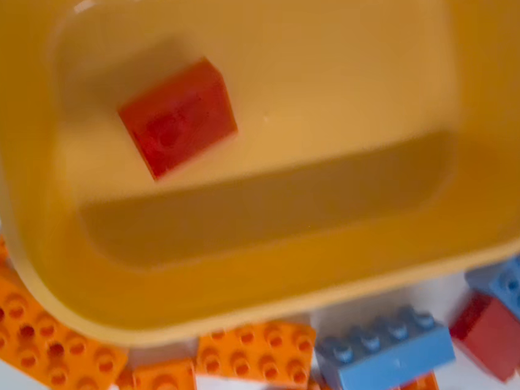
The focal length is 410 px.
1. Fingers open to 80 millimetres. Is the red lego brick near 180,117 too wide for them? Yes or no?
No.
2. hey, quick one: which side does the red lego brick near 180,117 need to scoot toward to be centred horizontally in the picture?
Right.
